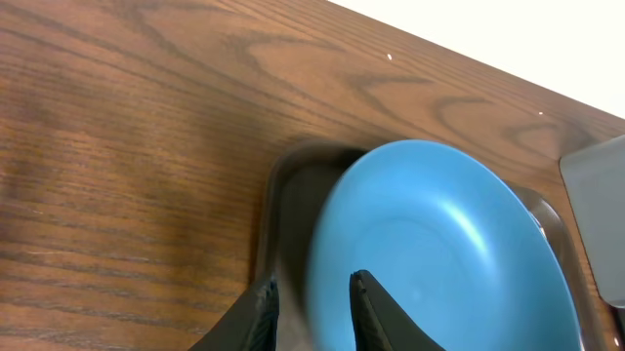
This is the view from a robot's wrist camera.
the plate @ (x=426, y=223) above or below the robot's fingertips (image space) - above
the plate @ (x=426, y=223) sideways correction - right by 9 centimetres
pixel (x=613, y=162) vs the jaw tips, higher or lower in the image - higher
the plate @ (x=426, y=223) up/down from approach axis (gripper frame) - down by 7 centimetres
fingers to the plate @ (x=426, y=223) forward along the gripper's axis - 13 centimetres
